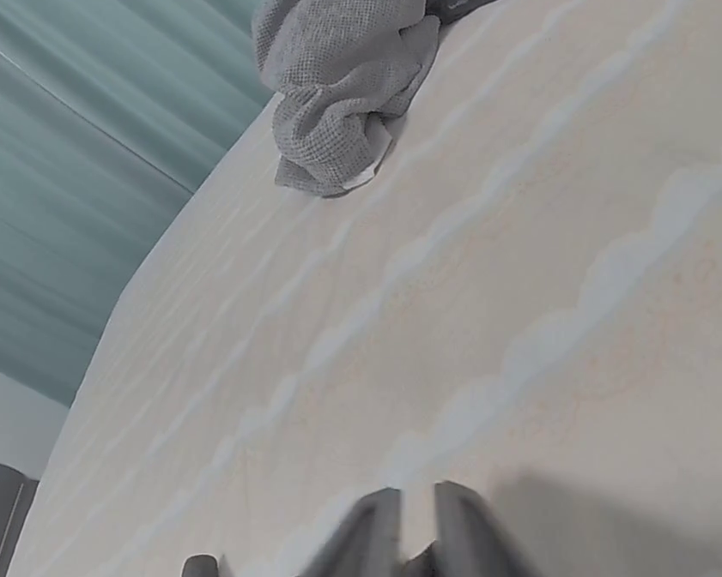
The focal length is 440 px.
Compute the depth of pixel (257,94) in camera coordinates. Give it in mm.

1434 mm

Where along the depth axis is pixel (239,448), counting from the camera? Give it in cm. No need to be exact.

21 cm

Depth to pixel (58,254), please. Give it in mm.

1750 mm

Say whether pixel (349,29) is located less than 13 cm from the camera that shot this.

no

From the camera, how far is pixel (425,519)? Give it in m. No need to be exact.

0.11 m

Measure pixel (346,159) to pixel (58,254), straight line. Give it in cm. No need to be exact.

198 cm

